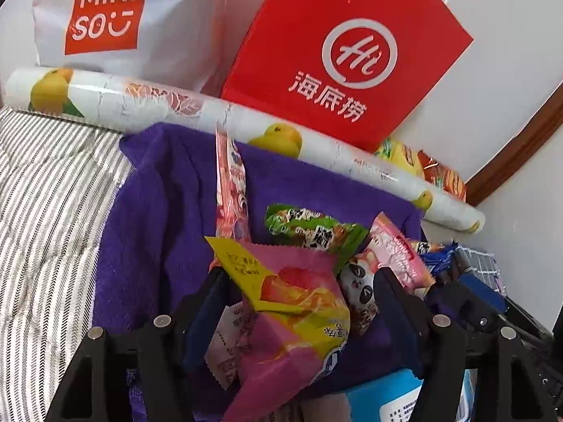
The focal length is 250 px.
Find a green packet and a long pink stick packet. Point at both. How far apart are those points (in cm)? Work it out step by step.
Green packet: at (314, 228), depth ≈ 18.5 cm
Long pink stick packet: at (231, 183), depth ≈ 18.2 cm
Offset across the image ≈ 7.1 cm
Depth offset = 18.5 - 18.2 = 0.3 cm
Total distance = √(offset across the image² + depth offset²) = √(7.1² + 0.3²) = 7.1 cm
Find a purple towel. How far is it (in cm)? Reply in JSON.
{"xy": [159, 232], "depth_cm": 14.4}
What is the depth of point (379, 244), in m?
0.20
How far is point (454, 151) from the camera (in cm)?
52.5
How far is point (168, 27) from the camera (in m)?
0.15
